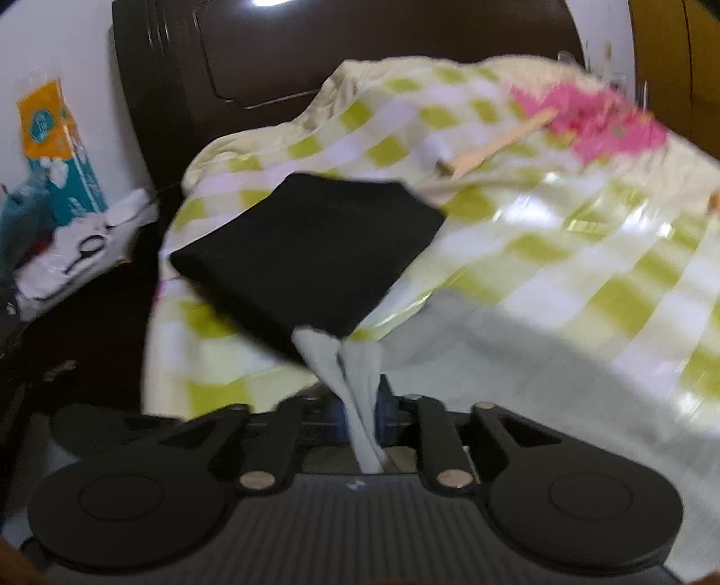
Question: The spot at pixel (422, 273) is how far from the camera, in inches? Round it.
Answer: 13 in.

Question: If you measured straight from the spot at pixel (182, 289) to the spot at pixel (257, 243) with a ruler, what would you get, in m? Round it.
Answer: 0.09 m.

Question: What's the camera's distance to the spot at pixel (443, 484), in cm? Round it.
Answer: 5 cm.

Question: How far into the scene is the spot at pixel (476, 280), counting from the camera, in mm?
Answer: 296 mm.

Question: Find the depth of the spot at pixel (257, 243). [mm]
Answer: 309 mm.

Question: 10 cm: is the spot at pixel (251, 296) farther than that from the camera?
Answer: Yes.

